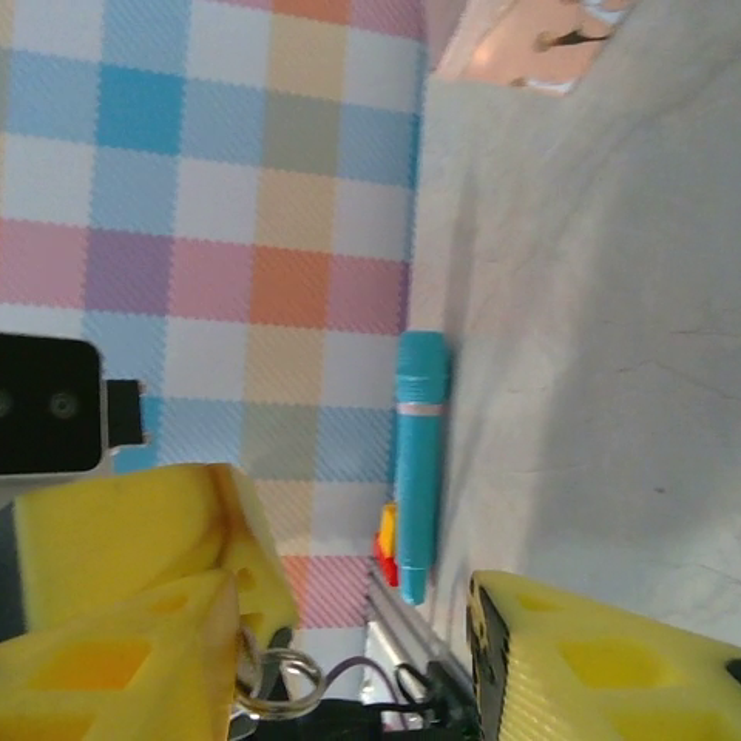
The blue marker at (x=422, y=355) is positioned to the gripper's right.
The along-axis distance from the fingertips to the blue marker works out to 15.2 inches.
